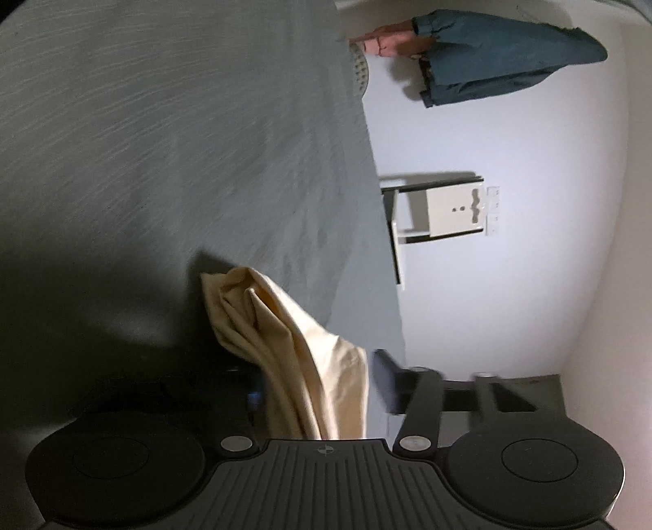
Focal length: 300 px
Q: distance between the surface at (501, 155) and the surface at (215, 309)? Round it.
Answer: 68 in
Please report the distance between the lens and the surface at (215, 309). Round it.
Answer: 5 in
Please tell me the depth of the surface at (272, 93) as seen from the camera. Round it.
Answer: 7 in
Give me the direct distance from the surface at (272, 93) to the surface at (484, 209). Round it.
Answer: 67 in
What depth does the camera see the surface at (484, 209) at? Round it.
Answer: 61 in
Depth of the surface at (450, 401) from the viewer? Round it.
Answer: 3 in
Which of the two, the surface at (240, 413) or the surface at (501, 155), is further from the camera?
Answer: the surface at (501, 155)
